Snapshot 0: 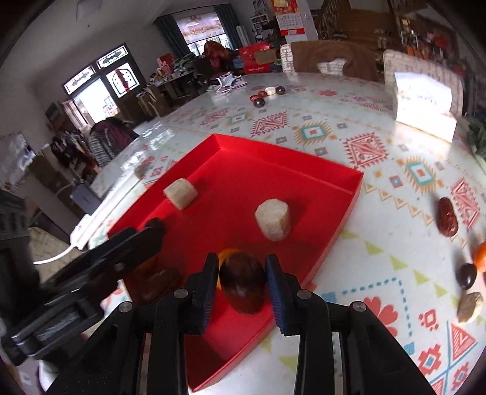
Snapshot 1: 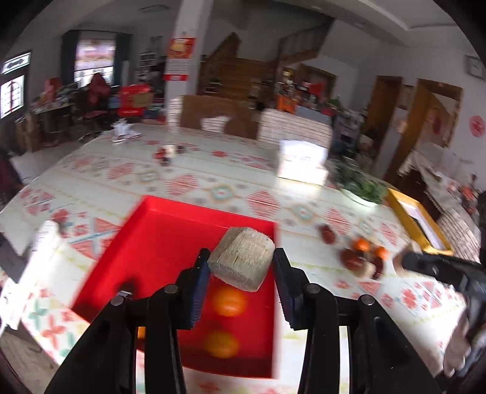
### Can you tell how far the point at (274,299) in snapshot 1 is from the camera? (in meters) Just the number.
0.214

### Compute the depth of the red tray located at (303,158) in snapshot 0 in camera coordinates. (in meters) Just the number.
0.192

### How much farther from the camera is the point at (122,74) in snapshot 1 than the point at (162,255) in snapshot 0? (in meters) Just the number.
4.020

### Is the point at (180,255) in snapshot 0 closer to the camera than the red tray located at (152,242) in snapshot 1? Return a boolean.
true

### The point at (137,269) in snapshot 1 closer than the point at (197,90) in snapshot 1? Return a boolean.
true

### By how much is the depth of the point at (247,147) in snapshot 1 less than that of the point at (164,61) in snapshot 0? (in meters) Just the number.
2.181

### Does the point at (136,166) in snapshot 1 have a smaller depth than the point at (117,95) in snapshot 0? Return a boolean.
true

